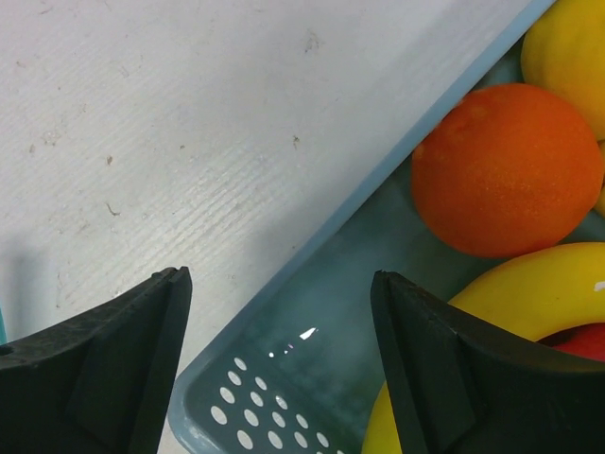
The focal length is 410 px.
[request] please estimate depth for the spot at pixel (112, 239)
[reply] 0.231m.
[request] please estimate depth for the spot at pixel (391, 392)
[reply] 0.124m.
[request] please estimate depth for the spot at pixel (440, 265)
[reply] 0.229m.
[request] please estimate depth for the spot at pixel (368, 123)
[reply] 0.226m.
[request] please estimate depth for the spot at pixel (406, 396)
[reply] 0.110m.
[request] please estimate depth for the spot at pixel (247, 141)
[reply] 0.227m.
